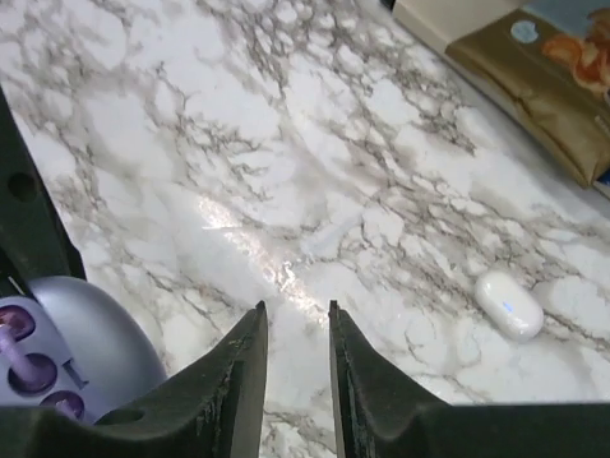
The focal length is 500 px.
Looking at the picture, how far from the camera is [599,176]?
17.16 inches

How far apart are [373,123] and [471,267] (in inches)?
6.88

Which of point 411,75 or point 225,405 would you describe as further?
point 411,75

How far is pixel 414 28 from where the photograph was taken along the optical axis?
1.761 ft

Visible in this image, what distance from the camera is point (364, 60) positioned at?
54.1cm

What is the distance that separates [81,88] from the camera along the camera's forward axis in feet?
1.757

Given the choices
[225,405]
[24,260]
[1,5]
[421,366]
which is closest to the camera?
[225,405]

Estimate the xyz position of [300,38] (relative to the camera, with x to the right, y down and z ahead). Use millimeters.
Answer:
(-5, -205, 552)

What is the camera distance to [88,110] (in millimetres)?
527

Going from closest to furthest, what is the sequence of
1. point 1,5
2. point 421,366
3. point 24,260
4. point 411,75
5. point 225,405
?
point 225,405, point 24,260, point 421,366, point 411,75, point 1,5

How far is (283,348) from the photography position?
438mm

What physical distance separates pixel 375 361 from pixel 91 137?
0.490m

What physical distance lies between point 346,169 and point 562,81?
0.216 metres

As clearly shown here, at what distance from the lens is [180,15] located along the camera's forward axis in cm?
56.6

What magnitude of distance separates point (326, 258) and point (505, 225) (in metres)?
0.175

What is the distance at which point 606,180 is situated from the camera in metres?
0.446

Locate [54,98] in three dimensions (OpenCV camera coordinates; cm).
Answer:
(-26.1, -13.5, 53.2)

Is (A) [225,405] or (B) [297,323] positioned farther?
(B) [297,323]

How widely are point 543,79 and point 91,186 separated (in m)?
0.444

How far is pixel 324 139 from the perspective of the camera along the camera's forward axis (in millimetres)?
509

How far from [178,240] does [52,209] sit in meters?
0.308

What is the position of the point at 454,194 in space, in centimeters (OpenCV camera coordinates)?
(14.6, -3.3, 48.5)

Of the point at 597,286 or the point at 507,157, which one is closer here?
the point at 597,286
